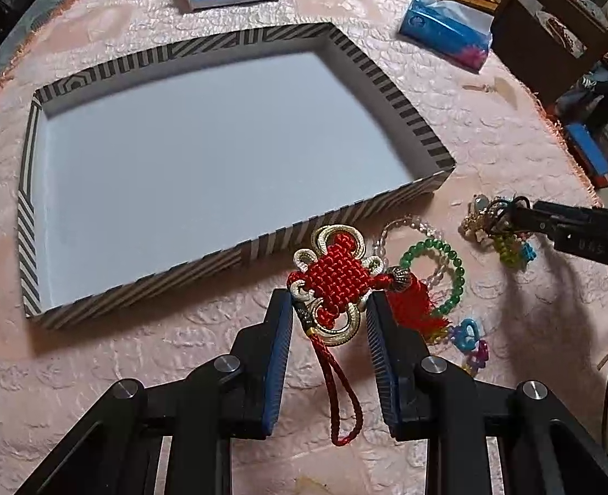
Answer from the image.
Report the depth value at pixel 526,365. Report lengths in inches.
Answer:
The depth is 8.8 inches.
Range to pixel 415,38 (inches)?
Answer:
That's 15.7 inches.
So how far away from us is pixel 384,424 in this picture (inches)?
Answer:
Close to 7.7 inches.
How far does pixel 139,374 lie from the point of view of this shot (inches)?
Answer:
About 7.3 inches.
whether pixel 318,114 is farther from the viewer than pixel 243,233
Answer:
Yes.
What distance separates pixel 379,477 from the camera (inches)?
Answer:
The depth is 7.0 inches.
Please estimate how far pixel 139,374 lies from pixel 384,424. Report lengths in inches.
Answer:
Approximately 6.2 inches.
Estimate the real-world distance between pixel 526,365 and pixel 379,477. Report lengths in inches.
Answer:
It's about 5.9 inches.
